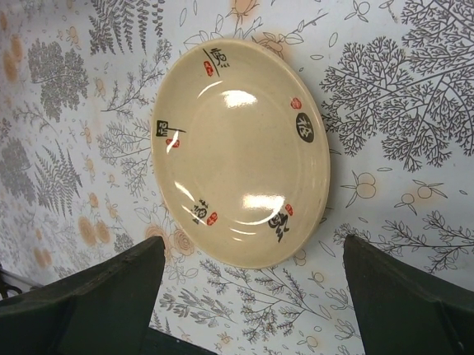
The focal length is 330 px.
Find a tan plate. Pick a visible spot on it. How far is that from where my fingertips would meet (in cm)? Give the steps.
Where the fingertips would meet: pixel (253, 243), depth ≈ 14.9 cm
Tan plate: pixel (241, 152), depth ≈ 22.7 cm
Forward = object depth - fingertip depth = 22.7 - 14.9 = 7.8 cm
Right of the fingertips ≈ -0.9 cm
Down from the fingertips ≈ -5.3 cm
Total distance = √(forward² + right² + down²) = √(7.8² + (-0.9)² + (-5.3)²) = 9.5 cm
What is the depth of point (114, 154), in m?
0.325
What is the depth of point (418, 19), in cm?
14.6
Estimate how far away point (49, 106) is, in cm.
38.2
